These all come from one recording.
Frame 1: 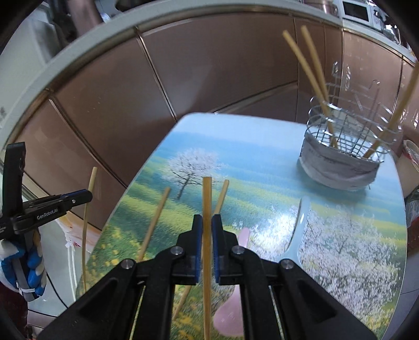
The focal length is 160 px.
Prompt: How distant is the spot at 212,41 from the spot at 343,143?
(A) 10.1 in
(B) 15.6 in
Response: (B) 15.6 in

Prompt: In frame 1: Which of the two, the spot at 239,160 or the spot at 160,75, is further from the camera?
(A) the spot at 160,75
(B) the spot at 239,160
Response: (A) the spot at 160,75

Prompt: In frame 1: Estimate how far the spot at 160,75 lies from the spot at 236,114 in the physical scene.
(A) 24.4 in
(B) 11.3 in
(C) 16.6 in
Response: (B) 11.3 in

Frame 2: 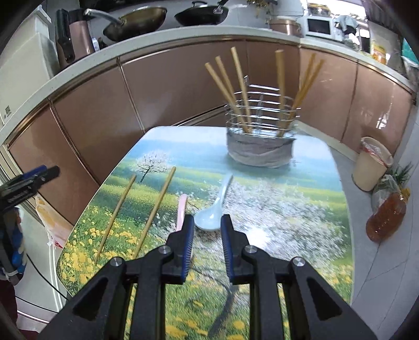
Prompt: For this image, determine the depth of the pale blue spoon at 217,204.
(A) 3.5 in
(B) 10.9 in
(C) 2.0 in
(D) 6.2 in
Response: (B) 10.9 in

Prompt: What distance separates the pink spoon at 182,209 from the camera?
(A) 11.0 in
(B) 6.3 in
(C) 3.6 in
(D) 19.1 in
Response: (A) 11.0 in

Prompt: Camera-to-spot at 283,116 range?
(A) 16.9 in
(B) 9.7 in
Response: (B) 9.7 in

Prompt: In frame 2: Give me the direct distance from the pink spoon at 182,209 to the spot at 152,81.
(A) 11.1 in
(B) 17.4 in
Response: (B) 17.4 in

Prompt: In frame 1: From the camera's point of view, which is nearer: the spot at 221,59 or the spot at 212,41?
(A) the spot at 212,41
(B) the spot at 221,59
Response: (A) the spot at 212,41

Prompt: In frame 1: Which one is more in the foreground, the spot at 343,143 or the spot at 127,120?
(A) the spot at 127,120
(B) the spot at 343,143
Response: (B) the spot at 343,143

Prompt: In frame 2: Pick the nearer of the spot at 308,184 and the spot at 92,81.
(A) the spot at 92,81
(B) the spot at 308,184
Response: (B) the spot at 308,184

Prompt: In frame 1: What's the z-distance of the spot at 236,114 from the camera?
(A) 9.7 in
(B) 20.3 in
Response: (B) 20.3 in

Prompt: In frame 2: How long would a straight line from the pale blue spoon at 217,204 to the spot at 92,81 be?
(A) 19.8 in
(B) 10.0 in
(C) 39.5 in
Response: (A) 19.8 in

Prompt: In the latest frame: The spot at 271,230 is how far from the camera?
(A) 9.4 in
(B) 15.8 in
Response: (A) 9.4 in

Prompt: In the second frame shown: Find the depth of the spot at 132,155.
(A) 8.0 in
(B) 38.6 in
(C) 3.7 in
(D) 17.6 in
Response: (D) 17.6 in

